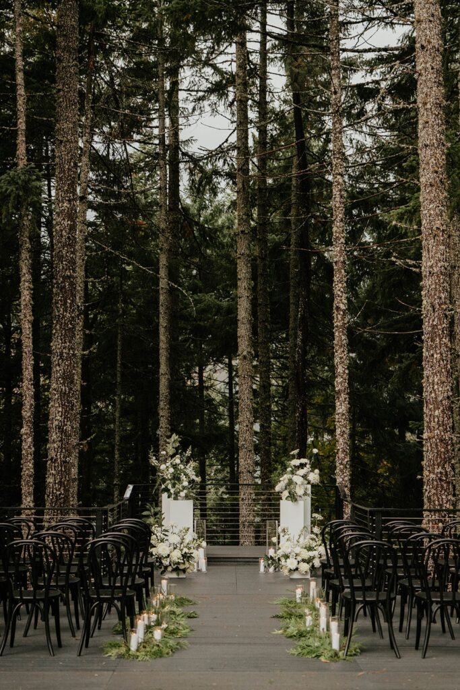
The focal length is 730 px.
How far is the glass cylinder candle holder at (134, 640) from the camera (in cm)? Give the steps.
Edges: (133, 631), (133, 652)
Physical size ≈ 19.1 cm
Size in the image = 652 - 631 = 21 px
Distance = focal length * physical size / size in the image = 730 * 19.1 / 21 = 664.0 cm
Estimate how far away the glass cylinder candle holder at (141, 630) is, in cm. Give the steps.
Edges: (141, 616), (141, 643)
Physical size ≈ 25.4 cm
Size in the image = 643 - 616 = 27 px
Distance = focal length * physical size / size in the image = 730 * 25.4 / 27 = 686.7 cm
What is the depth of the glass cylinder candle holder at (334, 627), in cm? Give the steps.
Edges: (331, 617), (331, 640)
Physical size ≈ 20.9 cm
Size in the image = 640 - 617 = 23 px
Distance = focal length * physical size / size in the image = 730 * 20.9 / 23 = 663.3 cm
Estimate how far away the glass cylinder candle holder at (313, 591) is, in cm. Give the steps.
Edges: (313, 578), (313, 600)
Physical size ≈ 25.9 cm
Size in the image = 600 - 578 = 22 px
Distance = focal length * physical size / size in the image = 730 * 25.9 / 22 = 859.4 cm
